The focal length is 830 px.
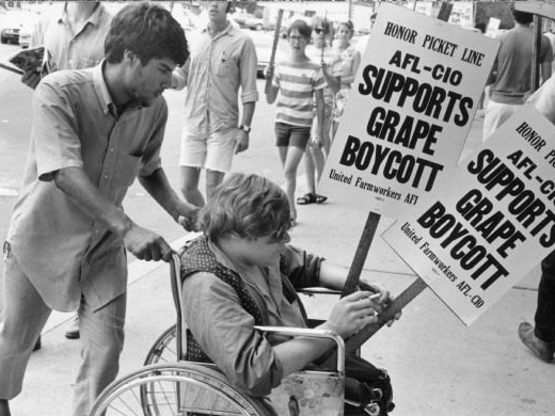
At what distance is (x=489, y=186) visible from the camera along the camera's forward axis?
102 inches

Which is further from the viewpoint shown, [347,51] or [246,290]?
[347,51]

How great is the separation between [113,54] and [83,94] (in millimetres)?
178

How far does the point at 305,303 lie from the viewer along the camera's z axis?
5179 millimetres

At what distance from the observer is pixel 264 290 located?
2664 millimetres

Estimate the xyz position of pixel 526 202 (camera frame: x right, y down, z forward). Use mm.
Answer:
(782, -18, 2589)

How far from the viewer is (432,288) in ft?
8.61

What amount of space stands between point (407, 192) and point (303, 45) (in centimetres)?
504

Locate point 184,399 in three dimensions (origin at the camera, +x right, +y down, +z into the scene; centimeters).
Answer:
(-29, 59, 256)

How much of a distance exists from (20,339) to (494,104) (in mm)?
5786

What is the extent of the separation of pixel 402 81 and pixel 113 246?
1.26 m

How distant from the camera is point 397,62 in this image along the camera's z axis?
256 cm

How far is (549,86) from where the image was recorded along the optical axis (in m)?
3.72

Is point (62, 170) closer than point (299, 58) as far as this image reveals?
Yes

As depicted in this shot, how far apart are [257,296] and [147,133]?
910mm

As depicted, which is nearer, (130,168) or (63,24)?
(130,168)

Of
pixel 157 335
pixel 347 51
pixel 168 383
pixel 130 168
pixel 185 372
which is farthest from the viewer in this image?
pixel 347 51

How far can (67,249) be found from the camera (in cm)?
298

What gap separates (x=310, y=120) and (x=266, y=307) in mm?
4976

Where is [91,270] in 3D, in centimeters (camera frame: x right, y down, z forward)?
(-69, 23, 305)

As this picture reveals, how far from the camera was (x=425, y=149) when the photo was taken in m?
2.63

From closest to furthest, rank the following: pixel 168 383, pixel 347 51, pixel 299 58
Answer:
pixel 168 383 < pixel 299 58 < pixel 347 51

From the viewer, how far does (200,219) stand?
2.63 m
